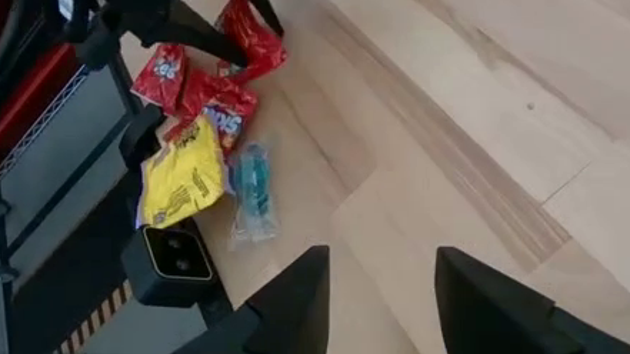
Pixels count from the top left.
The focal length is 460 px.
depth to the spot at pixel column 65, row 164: 209.2cm
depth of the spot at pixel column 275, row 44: 35.7cm
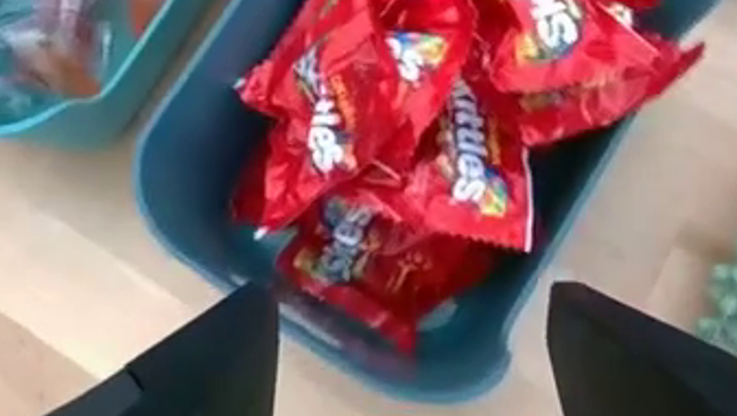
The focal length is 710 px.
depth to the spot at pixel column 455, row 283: 28.6cm
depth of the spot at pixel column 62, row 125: 26.7cm
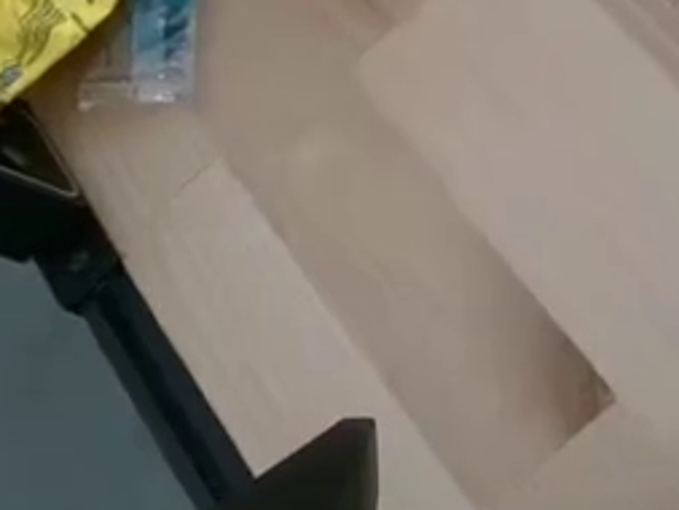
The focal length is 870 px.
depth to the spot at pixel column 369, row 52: 27.2cm
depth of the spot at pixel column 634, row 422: 20.7cm
